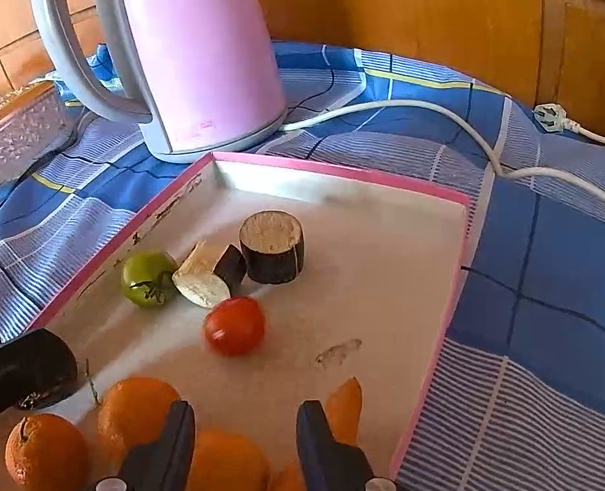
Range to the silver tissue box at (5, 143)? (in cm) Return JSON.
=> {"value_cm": 36.4}
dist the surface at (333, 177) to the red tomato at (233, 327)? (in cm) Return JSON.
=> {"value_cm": 12.7}
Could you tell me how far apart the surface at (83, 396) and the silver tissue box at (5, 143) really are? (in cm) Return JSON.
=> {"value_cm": 36.3}
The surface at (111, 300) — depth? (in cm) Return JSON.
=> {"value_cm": 21.6}
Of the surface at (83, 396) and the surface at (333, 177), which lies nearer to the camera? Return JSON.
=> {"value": "surface at (83, 396)"}
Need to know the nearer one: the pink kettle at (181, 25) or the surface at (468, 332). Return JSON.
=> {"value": "surface at (468, 332)"}
